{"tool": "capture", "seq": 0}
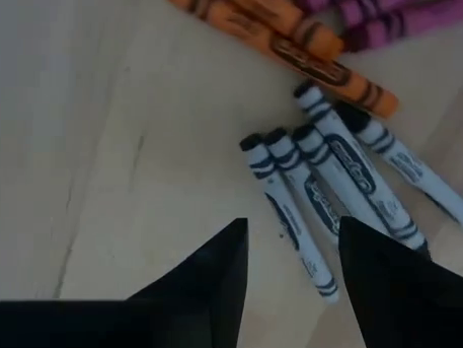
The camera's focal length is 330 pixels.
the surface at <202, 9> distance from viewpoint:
101 millimeters
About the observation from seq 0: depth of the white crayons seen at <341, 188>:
120 millimeters
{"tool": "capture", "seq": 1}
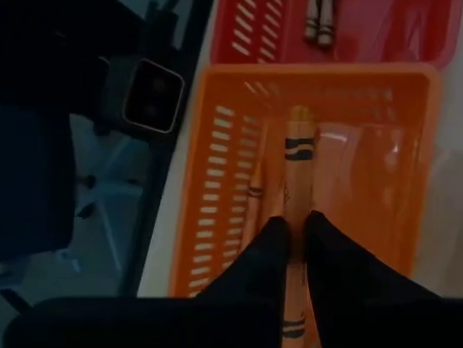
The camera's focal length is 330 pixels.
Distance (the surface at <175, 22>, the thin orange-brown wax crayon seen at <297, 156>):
190 millimeters
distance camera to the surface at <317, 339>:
183 millimeters
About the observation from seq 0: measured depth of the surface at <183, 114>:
120 millimeters
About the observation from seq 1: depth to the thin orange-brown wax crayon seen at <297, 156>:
97 millimeters
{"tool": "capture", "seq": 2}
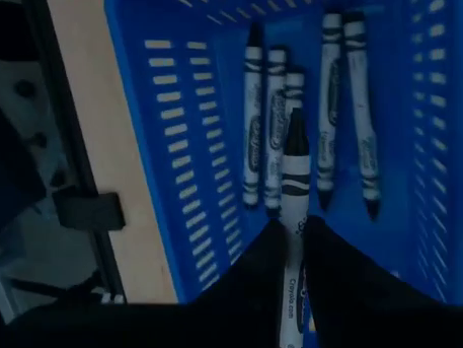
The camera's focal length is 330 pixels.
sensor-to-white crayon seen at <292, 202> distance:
99 millimeters
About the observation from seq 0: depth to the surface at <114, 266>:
146 millimeters
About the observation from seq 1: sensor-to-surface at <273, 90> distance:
172 millimeters
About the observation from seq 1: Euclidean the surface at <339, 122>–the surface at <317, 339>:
124 millimeters
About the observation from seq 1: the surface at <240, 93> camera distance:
183 millimeters
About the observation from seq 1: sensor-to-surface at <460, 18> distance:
157 millimeters
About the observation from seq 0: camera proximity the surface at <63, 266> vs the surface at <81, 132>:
The surface at <81, 132>
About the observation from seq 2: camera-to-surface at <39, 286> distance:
1818 millimeters
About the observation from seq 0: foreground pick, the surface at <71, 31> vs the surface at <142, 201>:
The surface at <71, 31>
